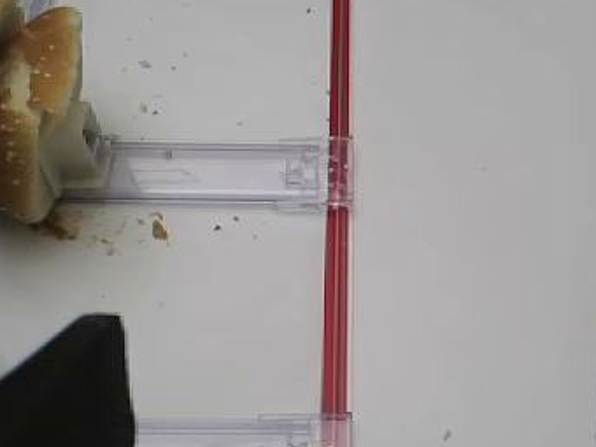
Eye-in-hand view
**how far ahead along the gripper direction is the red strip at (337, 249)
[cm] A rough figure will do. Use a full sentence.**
Along the gripper's pointing direction, the red strip at (337, 249) lies ahead of the fingertips by 24 centimeters.

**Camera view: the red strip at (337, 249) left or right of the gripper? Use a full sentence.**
Relative to the end effector, the red strip at (337, 249) falls on the left.

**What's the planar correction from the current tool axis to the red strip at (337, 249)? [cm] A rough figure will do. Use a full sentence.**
Aligning the claw with the red strip at (337, 249) in gripper coordinates takes 1 centimeter to the left and 11 centimeters down.

